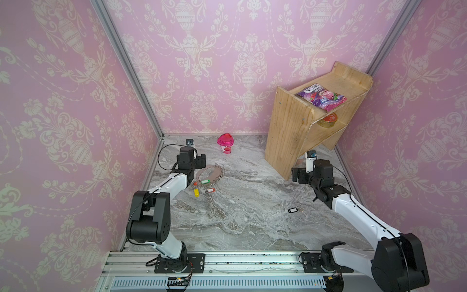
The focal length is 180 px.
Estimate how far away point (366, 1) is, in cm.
71.7
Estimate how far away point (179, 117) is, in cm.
117.4
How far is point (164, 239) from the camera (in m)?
0.483
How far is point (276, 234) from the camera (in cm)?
82.2
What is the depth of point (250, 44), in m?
0.841
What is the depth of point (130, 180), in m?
0.934
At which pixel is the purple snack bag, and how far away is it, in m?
(318, 96), 0.731 m
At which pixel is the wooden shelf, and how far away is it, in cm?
(296, 128), 75.4 cm
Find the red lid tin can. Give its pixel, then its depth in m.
(328, 121), 0.949 m
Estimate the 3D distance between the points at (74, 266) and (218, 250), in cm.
50.3
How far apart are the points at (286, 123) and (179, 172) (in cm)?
48.8
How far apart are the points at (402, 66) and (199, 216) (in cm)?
111.4
